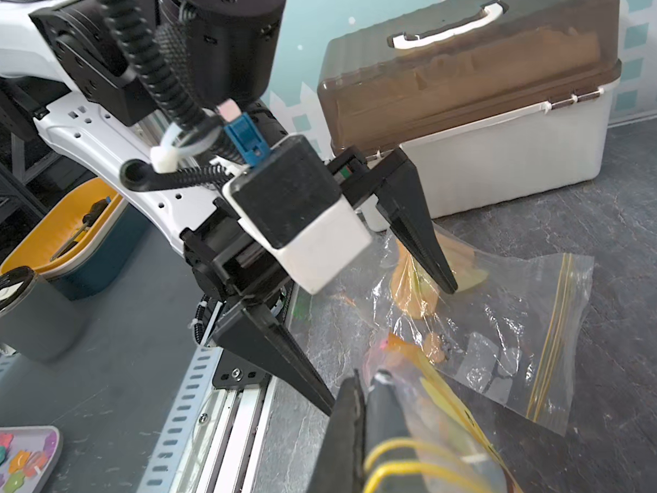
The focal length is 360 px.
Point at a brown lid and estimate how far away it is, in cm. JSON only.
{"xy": [407, 82], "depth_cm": 40.5}
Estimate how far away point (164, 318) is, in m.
0.529
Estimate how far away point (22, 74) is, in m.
0.336
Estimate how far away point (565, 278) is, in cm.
38.0
